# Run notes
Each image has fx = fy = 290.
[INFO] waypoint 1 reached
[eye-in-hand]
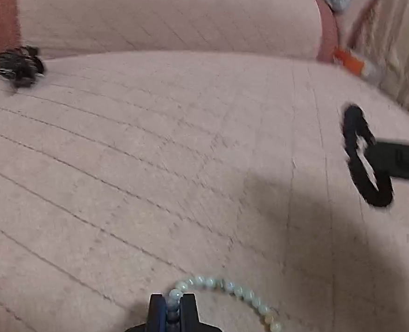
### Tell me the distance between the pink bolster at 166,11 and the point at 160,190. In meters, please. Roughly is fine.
0.40

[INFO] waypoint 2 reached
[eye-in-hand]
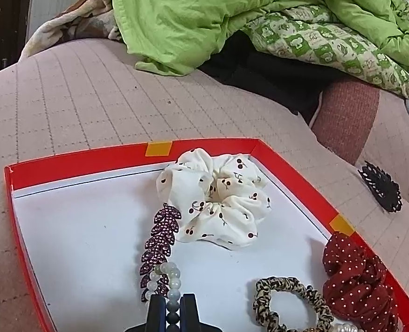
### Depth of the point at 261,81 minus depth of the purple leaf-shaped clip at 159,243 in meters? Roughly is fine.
0.37

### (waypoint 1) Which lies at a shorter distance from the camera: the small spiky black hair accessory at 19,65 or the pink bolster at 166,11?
small spiky black hair accessory

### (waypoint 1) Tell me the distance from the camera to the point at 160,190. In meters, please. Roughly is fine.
0.18

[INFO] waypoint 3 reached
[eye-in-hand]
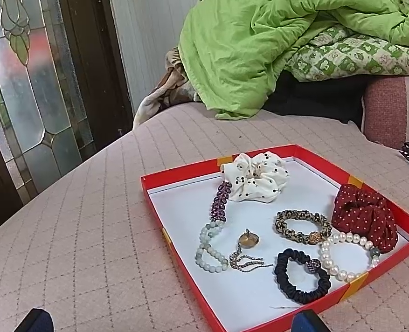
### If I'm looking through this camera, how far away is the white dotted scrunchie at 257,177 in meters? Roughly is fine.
0.37

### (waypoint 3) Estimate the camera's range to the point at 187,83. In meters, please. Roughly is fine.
0.78

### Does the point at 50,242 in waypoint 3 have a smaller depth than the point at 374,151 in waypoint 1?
no

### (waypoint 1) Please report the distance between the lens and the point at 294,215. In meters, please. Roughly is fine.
0.19

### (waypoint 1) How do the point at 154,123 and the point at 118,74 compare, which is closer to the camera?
point at 154,123

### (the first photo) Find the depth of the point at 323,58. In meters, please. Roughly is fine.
0.65

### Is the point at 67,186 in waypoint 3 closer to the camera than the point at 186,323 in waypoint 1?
no

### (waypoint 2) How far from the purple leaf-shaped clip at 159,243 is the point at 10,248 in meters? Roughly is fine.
0.10

